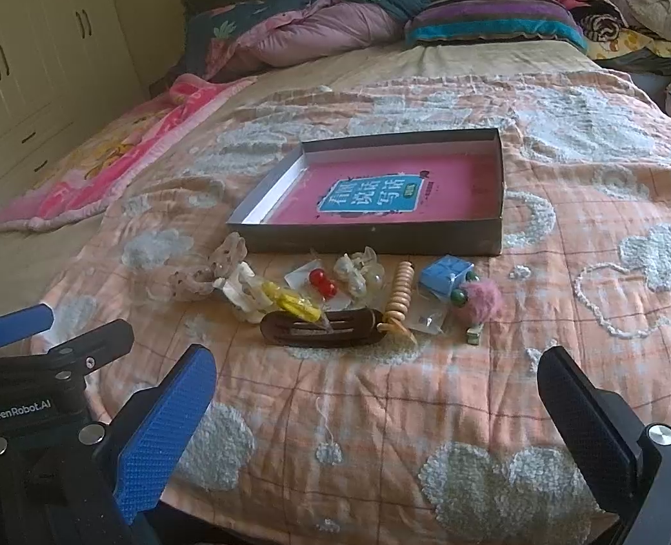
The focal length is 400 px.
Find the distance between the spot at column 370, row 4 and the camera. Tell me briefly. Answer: 1247 mm.
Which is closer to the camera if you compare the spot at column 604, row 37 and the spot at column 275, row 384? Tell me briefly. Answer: It looks like the spot at column 275, row 384 is nearer.
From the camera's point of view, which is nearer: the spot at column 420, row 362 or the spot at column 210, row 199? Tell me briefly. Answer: the spot at column 420, row 362
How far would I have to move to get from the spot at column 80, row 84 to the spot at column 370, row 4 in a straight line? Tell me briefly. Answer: 2116 mm or so.
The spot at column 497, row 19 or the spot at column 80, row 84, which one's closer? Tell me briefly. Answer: The spot at column 497, row 19 is the nearer one.
